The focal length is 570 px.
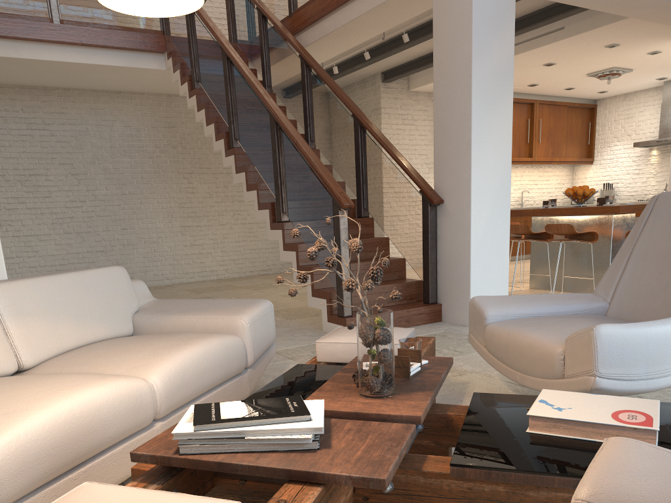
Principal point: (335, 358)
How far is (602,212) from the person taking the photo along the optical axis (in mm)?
5403

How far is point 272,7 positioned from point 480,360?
588cm

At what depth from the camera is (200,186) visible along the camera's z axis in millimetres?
9189

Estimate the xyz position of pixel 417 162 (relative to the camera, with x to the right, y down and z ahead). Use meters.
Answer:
(1.35, -3.21, 9.40)

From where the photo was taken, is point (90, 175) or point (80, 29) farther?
point (90, 175)

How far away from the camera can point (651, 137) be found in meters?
9.99

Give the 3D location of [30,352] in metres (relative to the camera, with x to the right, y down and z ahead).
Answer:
(-1.33, -0.03, 2.50)

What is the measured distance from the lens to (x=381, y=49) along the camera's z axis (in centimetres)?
735

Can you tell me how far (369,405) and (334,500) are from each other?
43 centimetres

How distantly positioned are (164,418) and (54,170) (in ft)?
23.7

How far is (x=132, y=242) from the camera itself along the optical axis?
28.9 feet

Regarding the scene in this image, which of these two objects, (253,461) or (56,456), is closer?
(253,461)

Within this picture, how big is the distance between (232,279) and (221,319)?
674 cm

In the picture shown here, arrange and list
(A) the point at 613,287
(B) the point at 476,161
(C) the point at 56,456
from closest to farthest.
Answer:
(C) the point at 56,456 < (A) the point at 613,287 < (B) the point at 476,161

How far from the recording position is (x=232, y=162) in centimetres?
596

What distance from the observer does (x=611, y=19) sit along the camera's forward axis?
20.2 ft

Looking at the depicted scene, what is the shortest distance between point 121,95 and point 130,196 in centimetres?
141

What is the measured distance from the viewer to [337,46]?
6644 millimetres

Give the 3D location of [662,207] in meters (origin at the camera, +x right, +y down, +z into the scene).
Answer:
(1.55, -0.71, 2.70)

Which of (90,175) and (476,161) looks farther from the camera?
(90,175)

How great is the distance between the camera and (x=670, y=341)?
2.15 meters

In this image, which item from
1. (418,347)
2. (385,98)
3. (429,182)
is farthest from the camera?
(429,182)

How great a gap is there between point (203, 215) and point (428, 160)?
384cm
